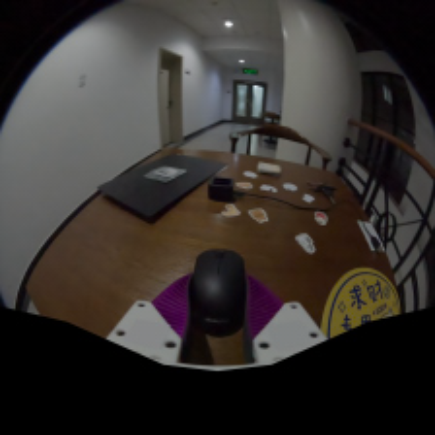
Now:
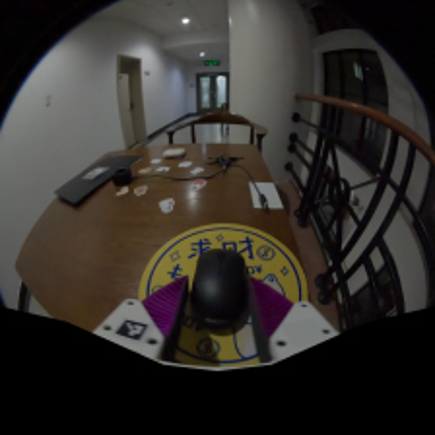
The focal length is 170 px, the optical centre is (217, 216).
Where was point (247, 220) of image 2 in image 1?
[372, 263]
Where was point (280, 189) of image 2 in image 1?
hidden
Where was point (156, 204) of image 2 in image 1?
[293, 240]
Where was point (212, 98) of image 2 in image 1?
[248, 106]
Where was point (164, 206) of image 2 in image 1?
[304, 244]
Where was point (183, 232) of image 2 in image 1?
[338, 278]
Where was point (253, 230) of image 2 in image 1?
[378, 273]
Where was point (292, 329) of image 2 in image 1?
on the gripper
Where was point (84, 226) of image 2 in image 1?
[186, 261]
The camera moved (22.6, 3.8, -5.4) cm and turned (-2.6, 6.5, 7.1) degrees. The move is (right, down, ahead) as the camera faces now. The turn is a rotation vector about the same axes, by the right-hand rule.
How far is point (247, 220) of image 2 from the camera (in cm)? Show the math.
In image 1: (372, 263)
Lens distortion: too large to triangulate
Depth by eye: about 29.6 cm
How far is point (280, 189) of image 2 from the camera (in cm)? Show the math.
In image 1: hidden, so can't triangulate
Depth by eye: about 152.9 cm
